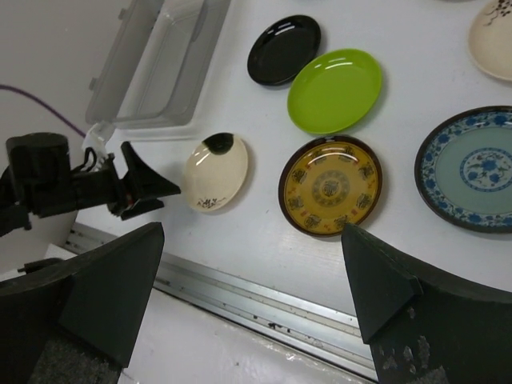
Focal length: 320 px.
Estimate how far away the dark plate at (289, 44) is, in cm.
55.7
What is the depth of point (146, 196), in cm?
50.3
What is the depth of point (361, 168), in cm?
43.2
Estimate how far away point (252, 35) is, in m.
0.65
